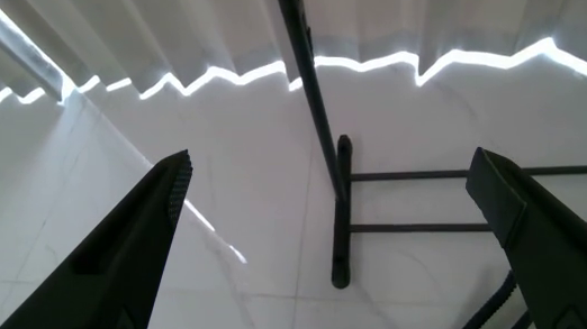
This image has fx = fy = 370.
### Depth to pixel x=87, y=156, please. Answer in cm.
Roughly 116.5cm from the viewpoint.

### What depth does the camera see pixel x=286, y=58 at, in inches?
Estimated at 43.2in.

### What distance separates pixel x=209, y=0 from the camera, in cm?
Roughly 101.8cm.

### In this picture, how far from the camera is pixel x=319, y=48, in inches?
43.7in, roughly.

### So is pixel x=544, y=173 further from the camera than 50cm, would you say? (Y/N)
Y.

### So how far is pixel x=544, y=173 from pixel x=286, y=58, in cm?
They're about 73.9cm apart.

